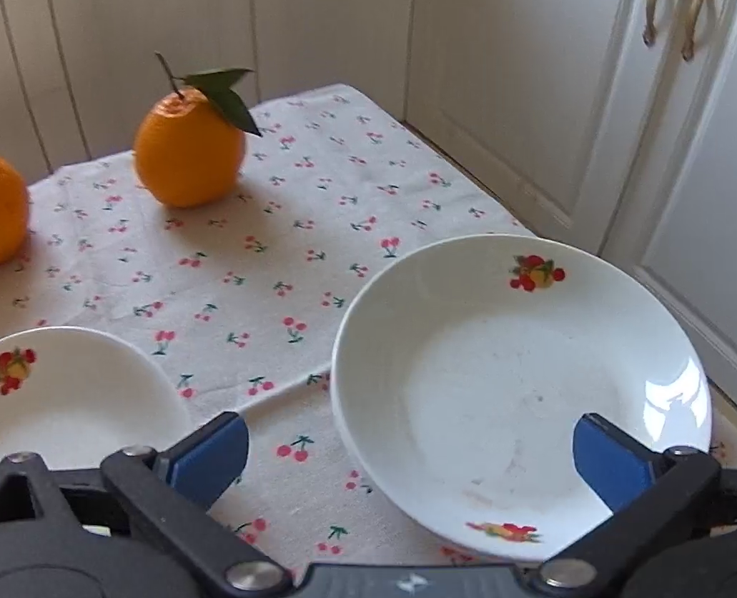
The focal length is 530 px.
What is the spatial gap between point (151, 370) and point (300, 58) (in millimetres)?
988

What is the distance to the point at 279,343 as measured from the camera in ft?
0.949

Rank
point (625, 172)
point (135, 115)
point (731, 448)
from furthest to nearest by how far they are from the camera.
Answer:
point (135, 115) → point (625, 172) → point (731, 448)

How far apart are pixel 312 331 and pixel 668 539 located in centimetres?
24.2

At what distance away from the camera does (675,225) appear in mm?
744

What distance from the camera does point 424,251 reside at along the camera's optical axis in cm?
27.2

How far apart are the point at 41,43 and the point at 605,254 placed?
110.6 cm

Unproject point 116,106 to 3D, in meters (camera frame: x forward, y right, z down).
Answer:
(0.908, -0.498, -0.371)

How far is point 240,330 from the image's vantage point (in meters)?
0.295

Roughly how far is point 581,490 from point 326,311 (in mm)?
170

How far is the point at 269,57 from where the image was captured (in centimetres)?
101.7

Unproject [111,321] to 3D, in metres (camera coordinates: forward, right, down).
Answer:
(0.295, -0.155, 0.013)

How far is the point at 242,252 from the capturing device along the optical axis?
13.31 inches

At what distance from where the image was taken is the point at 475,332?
288mm

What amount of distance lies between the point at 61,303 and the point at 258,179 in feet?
0.569

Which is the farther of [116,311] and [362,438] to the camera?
[116,311]

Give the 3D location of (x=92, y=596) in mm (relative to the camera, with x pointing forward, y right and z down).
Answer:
(52, -35, 37)

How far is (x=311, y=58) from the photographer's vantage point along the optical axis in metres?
1.070

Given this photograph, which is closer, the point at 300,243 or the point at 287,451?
the point at 287,451

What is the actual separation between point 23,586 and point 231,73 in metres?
0.298

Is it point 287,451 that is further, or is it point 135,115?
point 135,115

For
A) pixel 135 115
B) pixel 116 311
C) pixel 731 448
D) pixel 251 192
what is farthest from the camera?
pixel 135 115

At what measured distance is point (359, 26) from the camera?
1067 mm
